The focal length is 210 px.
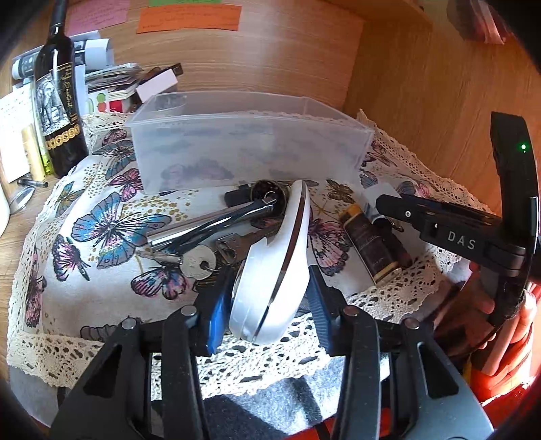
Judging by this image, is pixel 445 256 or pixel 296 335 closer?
pixel 296 335

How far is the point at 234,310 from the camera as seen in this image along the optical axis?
8.4cm

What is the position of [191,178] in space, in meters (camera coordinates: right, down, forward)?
(-0.074, -0.037, 0.182)

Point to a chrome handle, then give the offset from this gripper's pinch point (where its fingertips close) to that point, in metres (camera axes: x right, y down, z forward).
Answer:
[209, 223], offset (-0.044, -0.031, 0.017)

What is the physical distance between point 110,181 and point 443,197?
1.629 ft

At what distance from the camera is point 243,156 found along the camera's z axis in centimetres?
18.6

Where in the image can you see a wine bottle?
(59, 112)

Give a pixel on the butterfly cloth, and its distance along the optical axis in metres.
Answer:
[98,210], 0.145 metres

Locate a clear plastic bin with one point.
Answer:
[247, 149]

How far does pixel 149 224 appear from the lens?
149 millimetres

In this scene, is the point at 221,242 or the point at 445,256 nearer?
the point at 221,242

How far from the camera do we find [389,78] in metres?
0.331

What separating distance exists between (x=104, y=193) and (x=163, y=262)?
0.405 ft

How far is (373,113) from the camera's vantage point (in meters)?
0.408

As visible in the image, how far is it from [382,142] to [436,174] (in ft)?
0.490

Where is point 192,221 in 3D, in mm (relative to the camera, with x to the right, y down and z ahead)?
(-59, 2, 148)

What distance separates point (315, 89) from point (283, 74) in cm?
9.5

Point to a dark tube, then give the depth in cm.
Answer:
(371, 247), 14.8 cm

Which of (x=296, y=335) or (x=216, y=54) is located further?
(x=216, y=54)

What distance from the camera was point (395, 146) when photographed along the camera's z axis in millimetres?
368

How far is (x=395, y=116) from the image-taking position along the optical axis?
35.4 centimetres

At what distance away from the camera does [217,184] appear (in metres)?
0.198
